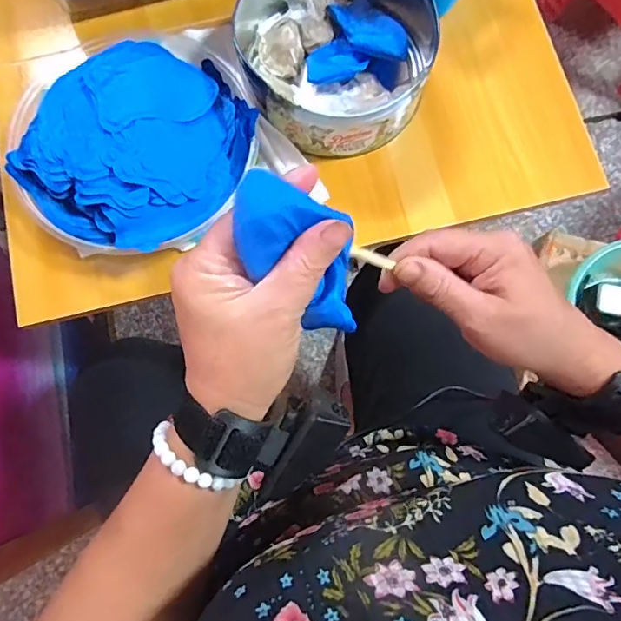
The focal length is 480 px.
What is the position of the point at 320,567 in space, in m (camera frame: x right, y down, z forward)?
(0.005, 0.119, 0.224)

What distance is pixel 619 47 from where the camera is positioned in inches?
40.21

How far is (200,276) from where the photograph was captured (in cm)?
23.8

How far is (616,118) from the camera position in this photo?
40.50 inches

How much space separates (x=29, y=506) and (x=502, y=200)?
24.63 inches

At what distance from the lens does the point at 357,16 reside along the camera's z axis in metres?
0.501

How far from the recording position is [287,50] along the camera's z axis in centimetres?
49.5

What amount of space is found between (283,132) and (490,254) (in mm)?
273

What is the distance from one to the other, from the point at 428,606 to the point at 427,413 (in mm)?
298

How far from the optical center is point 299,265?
24.0 cm

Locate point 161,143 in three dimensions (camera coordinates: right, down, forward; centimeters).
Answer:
(-14.0, -15.6, 44.7)

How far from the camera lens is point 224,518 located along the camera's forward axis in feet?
0.903

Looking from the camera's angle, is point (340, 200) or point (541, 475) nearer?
point (541, 475)

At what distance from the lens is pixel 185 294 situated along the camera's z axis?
24.2 cm

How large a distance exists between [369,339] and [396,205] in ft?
0.503

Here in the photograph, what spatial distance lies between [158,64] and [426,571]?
47.5cm

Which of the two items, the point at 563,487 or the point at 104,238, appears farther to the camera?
the point at 104,238

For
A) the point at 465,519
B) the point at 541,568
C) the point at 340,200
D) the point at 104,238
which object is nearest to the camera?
the point at 541,568

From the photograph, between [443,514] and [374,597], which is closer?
[374,597]

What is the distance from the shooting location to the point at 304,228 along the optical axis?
0.244 meters

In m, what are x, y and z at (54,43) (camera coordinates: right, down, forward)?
(-0.283, -0.294, 0.526)

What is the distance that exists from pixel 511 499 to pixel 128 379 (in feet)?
1.134

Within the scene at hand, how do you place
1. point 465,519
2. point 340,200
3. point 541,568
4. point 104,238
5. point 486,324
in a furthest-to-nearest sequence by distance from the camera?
1. point 340,200
2. point 104,238
3. point 486,324
4. point 465,519
5. point 541,568
